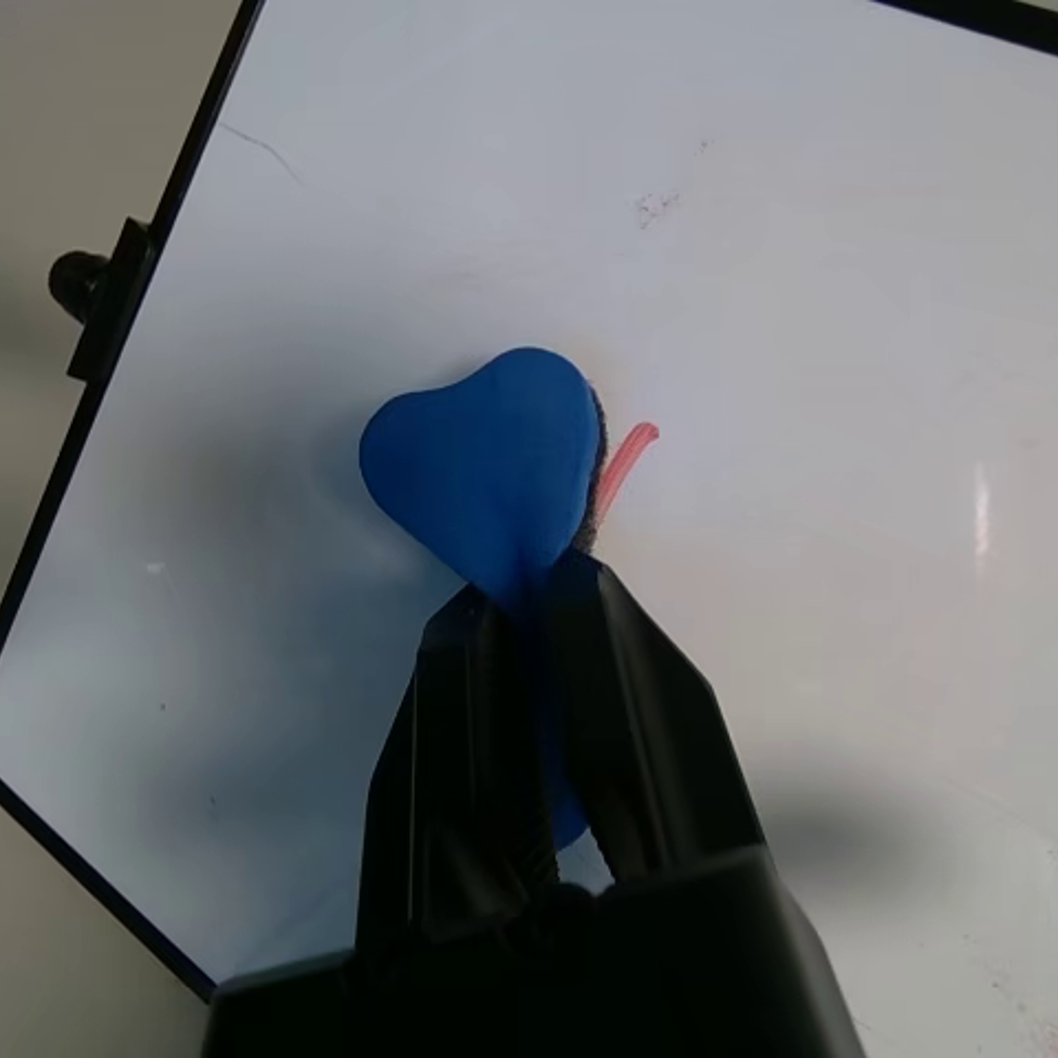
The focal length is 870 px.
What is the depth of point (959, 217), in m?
0.13
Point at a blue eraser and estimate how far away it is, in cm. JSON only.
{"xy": [479, 461], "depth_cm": 12.7}
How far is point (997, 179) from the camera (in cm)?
13.1
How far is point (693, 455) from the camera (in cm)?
14.5
